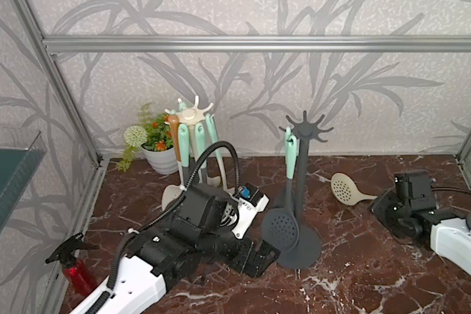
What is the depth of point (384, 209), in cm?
84.8
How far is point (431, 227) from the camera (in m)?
0.653
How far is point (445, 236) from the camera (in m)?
0.627
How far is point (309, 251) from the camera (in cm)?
101.9
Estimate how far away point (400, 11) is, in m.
0.926
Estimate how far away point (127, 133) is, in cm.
107.3
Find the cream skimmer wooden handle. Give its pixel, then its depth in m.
(174, 119), 0.727 m
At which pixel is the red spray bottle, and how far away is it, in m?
(66, 254), 0.834 m
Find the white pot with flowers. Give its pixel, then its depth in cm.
(156, 146), 109.7 cm
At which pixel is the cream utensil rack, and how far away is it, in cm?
(192, 115), 74.3 cm
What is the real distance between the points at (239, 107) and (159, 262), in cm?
71.3
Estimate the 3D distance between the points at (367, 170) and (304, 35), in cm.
45.4
